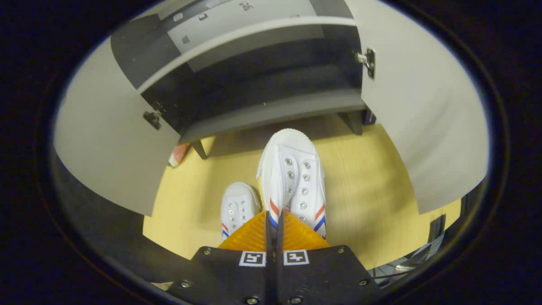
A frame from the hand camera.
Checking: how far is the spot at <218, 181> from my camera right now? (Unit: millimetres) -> 379
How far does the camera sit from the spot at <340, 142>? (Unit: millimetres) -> 351
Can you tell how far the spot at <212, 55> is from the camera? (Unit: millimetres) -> 398
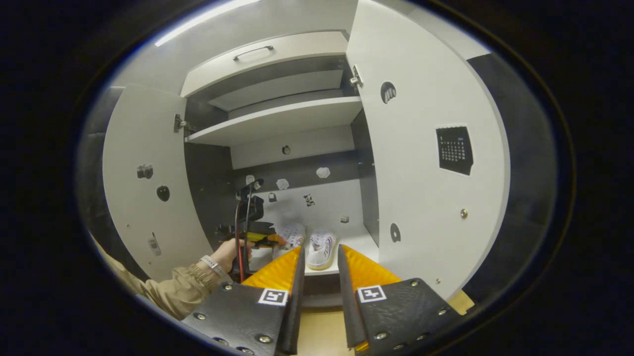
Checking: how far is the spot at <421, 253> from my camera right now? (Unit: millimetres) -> 152
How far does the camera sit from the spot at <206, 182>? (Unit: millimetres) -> 432
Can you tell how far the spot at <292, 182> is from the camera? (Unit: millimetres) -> 612
